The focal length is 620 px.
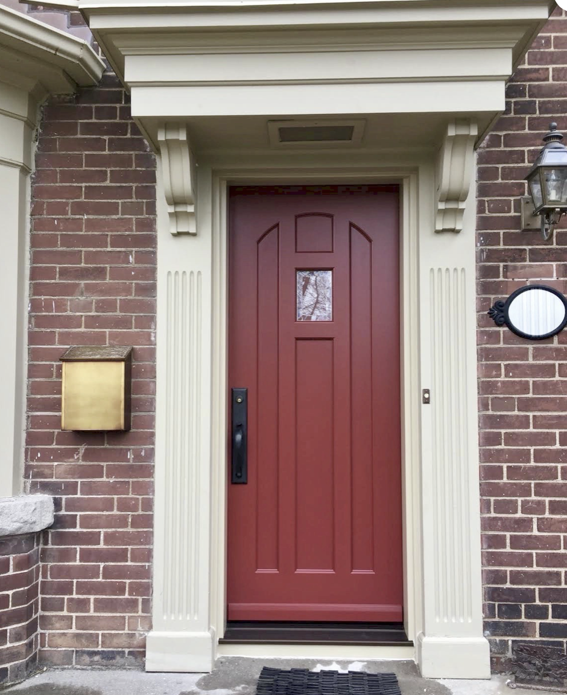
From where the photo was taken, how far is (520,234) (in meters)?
3.13

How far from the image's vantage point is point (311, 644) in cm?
314

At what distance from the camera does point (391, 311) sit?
335 cm

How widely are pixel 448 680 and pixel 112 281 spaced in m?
2.55

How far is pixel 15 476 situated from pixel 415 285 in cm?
222

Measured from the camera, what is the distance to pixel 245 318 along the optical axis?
11.1ft

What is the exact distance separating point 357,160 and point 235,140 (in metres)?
0.64

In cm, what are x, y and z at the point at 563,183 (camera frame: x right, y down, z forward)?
(128, -75, 286)

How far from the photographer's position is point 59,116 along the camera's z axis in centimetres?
324

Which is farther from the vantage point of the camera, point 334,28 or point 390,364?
point 390,364

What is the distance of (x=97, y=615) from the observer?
10.2 feet

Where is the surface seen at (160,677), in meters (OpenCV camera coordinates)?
(-0.59, 1.59, 3.01)

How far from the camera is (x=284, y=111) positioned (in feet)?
9.08

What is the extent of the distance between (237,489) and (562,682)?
1.82 metres

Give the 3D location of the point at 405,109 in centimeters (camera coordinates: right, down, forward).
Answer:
(54, -105, 275)

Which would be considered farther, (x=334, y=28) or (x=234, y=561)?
(x=234, y=561)

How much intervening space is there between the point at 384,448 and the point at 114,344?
1.51 metres

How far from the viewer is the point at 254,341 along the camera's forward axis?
3.37 m

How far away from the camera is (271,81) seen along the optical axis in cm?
275

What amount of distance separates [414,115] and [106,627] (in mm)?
2861
